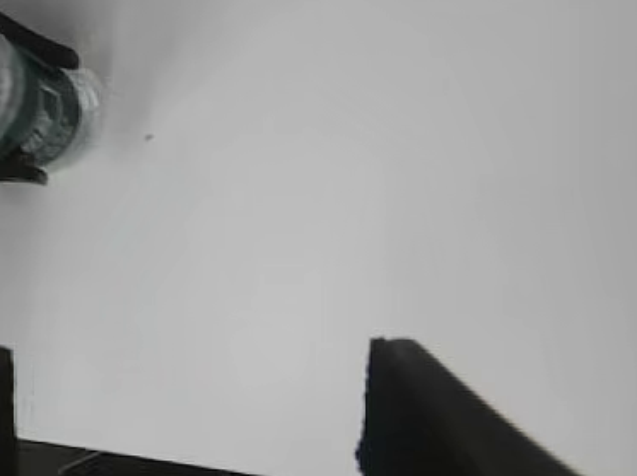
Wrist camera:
Query: Would swinging the camera right bring the bottle seen at (29, 113) closer to the middle of the image?
Result: No
Query: The bottle seen at (29, 113) gets reached by a sideways scan starting at the image centre if the scan goes which way, right or left?
Result: Left
